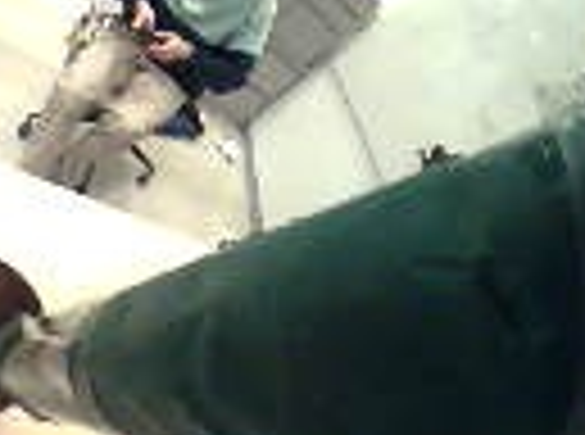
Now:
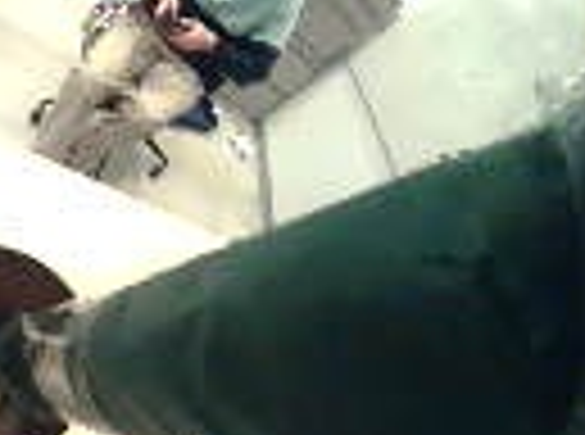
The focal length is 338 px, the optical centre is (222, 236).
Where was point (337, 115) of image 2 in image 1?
[322, 117]
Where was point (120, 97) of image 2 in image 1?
[101, 110]
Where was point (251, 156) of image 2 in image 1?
[238, 160]
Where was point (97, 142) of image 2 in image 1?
[83, 153]
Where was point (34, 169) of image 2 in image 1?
[22, 182]
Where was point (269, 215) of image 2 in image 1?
[258, 218]
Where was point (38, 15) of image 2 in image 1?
[24, 31]
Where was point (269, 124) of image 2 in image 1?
[255, 129]
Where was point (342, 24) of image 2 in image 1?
[322, 27]
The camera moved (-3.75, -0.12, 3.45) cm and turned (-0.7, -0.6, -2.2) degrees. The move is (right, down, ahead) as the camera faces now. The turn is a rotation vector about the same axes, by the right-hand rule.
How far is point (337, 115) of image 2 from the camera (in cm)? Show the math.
In image 1: (322, 117)
Lens distortion: too large to triangulate
Estimated depth ≈ 191.1 cm
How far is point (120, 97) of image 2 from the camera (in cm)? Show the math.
In image 1: (101, 110)
Lens distortion: too large to triangulate
Estimated depth ≈ 94.7 cm
